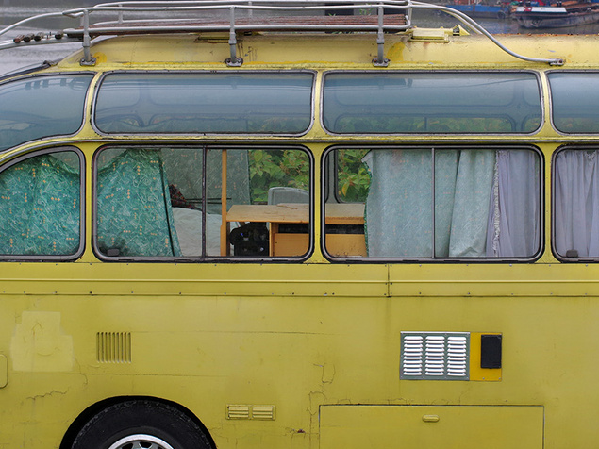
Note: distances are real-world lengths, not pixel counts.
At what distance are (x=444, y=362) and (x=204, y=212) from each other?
1392 mm

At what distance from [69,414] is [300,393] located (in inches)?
45.2

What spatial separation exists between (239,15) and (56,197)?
1486 mm

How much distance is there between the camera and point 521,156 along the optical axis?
220 inches

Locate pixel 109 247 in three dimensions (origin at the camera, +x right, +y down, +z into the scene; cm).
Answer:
(-93, 11, 582)

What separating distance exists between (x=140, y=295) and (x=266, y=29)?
150 centimetres

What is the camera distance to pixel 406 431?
225 inches

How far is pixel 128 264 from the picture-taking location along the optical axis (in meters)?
5.79

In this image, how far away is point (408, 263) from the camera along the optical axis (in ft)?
18.6

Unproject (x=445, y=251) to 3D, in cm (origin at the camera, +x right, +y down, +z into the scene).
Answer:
(72, 13, 567)

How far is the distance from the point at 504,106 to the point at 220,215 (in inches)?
59.1

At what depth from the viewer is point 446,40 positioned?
19.8 feet

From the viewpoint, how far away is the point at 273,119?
5702 mm

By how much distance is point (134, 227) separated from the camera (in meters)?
5.81

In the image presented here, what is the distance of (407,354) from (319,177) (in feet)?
3.17

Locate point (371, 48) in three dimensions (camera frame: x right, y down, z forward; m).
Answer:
(0.37, -0.92, 5.99)

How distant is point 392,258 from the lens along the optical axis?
5674 millimetres

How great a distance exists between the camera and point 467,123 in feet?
18.4
